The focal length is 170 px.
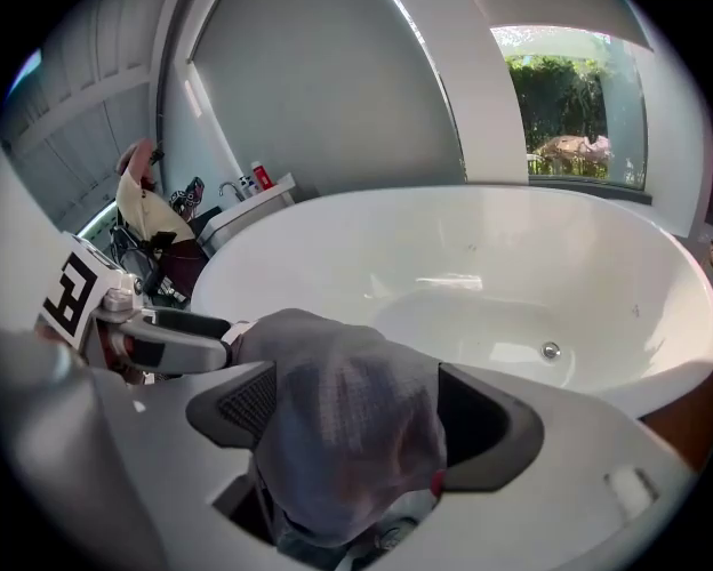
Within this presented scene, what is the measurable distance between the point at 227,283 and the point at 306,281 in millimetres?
310

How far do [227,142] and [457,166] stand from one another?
1700 mm

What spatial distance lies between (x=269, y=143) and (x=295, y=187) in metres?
0.361

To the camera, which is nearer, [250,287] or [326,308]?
[250,287]

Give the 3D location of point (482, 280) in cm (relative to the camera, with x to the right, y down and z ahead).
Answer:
(47.2, -1.8, 56.5)

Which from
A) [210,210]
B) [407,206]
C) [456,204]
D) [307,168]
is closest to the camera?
[456,204]

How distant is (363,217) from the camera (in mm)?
665

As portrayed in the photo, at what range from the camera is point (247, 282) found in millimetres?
486

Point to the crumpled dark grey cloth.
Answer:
(342, 386)

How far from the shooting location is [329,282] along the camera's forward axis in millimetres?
746

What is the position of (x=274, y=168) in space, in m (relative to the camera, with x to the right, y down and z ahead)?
(-0.563, -0.805, 0.991)

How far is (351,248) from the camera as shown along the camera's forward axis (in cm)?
72.1

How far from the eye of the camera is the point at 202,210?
1809mm

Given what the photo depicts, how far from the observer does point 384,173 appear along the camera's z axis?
2.362 ft

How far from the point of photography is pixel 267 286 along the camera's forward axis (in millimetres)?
560

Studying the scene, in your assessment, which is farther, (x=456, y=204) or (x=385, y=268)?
(x=385, y=268)

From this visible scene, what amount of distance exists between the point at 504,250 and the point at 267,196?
1.018 meters

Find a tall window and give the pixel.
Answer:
(577, 106)

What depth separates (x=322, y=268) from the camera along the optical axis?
72.2 centimetres
